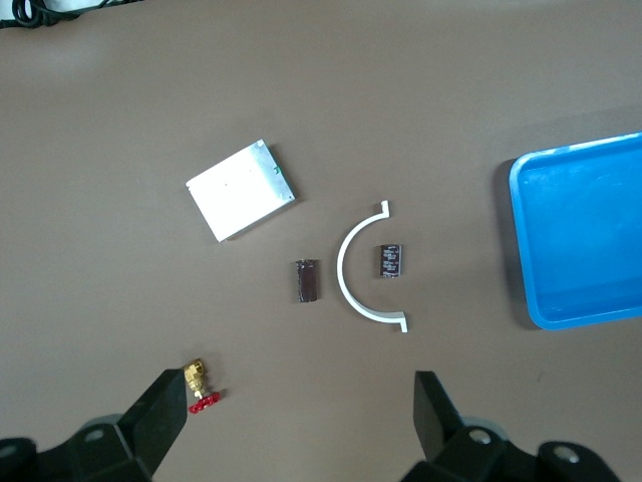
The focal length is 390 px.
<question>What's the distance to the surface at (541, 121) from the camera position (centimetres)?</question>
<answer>Somewhere near 57.9 centimetres.</answer>
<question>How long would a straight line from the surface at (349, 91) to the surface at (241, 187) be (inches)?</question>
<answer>Close to 8.6 inches.</answer>
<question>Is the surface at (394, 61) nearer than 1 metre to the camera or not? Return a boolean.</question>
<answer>True</answer>
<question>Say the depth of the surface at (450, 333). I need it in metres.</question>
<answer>Roughly 0.607 metres.</answer>
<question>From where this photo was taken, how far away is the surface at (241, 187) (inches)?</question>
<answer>That's 22.1 inches.</answer>
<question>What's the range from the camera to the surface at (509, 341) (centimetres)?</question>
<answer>Around 60.4 centimetres.</answer>
